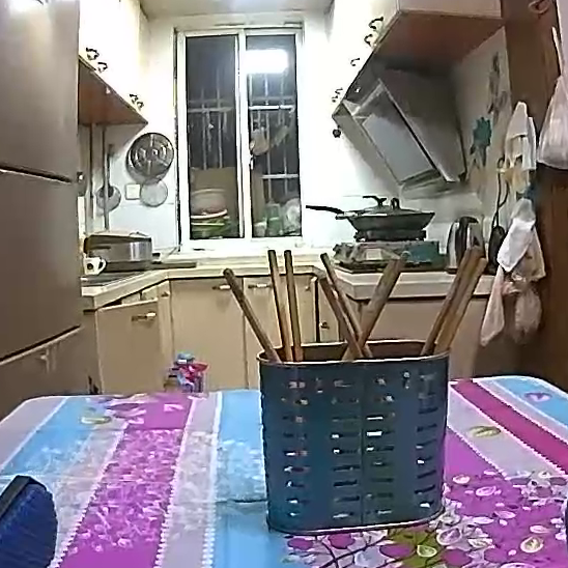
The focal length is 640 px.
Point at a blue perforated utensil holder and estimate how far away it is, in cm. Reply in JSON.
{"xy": [352, 435], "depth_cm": 47.2}
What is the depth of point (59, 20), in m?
1.277
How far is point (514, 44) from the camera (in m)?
1.822
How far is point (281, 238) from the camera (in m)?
3.898
